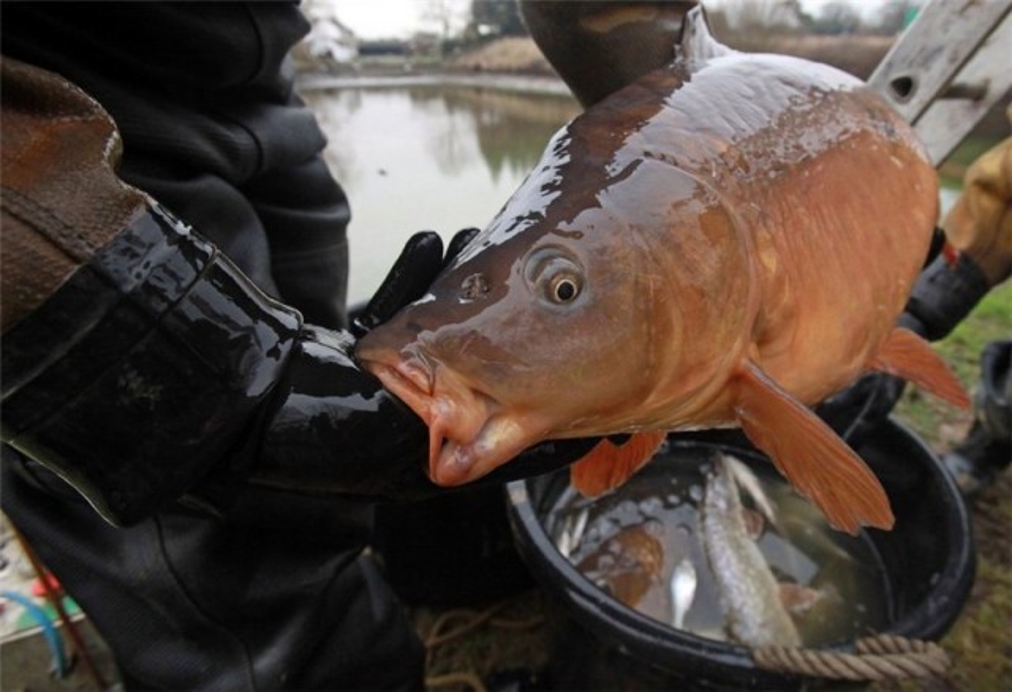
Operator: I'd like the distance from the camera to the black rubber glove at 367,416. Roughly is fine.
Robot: 0.44 m
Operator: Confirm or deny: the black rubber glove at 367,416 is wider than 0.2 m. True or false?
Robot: false
